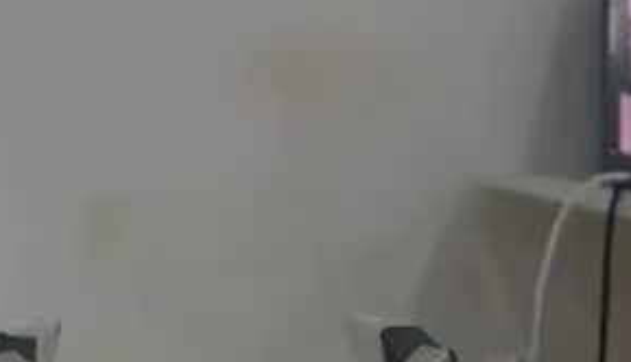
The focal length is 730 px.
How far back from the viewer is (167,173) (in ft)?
2.240

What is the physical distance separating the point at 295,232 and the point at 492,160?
213mm

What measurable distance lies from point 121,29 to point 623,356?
22.74 inches

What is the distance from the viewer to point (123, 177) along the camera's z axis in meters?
0.672

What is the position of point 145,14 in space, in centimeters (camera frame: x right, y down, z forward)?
(-16.1, -15.8, 66.6)

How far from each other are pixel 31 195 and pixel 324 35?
0.321m

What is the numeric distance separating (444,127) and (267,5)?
214 millimetres

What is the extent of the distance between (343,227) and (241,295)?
0.398ft

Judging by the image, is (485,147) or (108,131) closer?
(108,131)

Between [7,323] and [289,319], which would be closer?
[7,323]

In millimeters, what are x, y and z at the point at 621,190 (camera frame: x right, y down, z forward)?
(208, 6, 555)

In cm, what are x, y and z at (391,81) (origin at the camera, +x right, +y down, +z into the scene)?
(7.1, -9.8, 73.8)

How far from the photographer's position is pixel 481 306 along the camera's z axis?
30.78 inches

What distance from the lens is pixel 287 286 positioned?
2.374 feet

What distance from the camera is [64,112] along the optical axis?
2.137 feet

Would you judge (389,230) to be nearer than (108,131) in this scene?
No

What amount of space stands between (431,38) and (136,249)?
0.357 meters

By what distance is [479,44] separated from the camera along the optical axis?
76.1cm

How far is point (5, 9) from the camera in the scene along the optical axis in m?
0.629

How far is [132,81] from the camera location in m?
0.667

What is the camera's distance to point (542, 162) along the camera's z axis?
2.588ft
